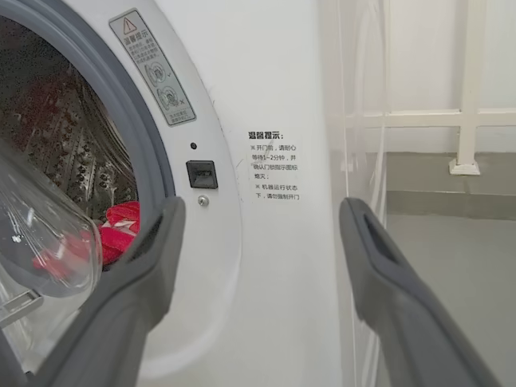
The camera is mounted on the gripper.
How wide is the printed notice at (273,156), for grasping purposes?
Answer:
1.3in wide.
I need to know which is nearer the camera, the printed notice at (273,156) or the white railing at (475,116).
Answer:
Looks like the printed notice.
